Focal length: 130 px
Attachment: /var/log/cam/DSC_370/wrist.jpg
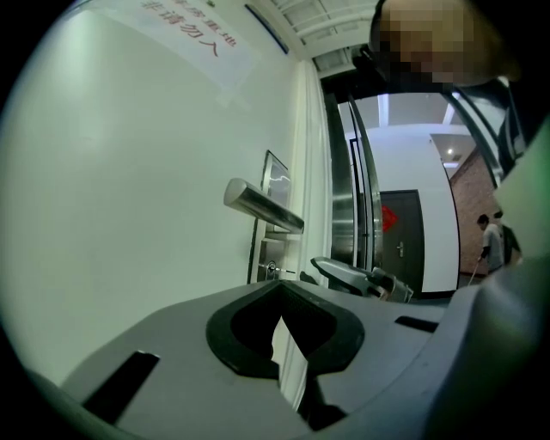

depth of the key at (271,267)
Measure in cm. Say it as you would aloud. Twenty centimetres
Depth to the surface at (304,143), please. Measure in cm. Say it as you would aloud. Twenty-nine centimetres
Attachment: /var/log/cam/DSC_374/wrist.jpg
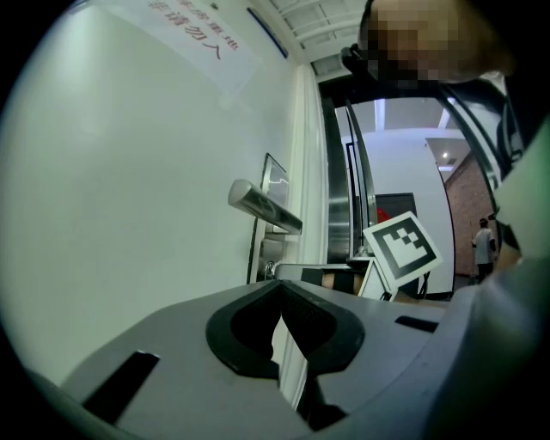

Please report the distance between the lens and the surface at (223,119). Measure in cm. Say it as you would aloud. Fourteen centimetres
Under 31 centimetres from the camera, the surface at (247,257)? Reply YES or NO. YES
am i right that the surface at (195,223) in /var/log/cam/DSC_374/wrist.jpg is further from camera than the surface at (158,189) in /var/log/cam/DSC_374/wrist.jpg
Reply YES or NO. YES
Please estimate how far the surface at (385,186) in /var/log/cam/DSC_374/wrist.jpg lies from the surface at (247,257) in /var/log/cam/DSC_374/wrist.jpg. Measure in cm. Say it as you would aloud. Three hundred one centimetres
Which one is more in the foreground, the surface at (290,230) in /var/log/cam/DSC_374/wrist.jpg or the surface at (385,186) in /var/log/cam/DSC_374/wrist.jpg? The surface at (290,230) in /var/log/cam/DSC_374/wrist.jpg
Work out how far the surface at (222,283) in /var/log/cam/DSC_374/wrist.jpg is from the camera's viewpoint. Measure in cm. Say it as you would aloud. Fourteen centimetres
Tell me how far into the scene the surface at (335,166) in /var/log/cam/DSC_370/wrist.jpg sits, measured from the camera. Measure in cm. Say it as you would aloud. Sixty-one centimetres
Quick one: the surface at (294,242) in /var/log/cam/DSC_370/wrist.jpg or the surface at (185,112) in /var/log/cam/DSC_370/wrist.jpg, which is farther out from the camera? The surface at (294,242) in /var/log/cam/DSC_370/wrist.jpg
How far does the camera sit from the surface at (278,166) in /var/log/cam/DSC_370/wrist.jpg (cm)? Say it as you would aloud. Twenty-three centimetres
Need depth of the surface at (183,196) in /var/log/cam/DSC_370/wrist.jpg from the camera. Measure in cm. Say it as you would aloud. Eleven centimetres
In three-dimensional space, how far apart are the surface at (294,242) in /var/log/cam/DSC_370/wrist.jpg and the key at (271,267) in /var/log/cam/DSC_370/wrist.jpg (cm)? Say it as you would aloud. Seven centimetres
